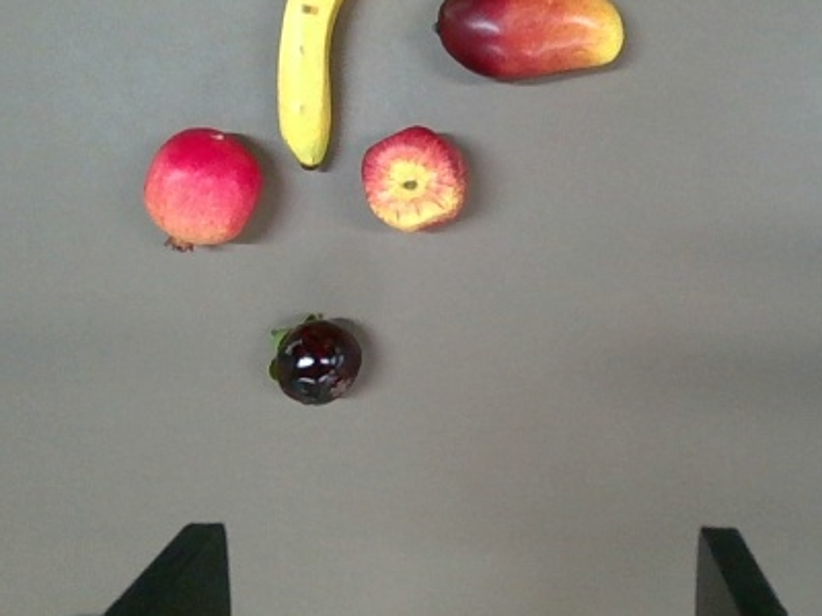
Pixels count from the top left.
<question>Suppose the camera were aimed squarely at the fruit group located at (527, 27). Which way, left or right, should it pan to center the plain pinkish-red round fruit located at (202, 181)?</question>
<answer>left</answer>
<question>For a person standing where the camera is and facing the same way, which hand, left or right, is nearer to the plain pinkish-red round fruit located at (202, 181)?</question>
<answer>left</answer>
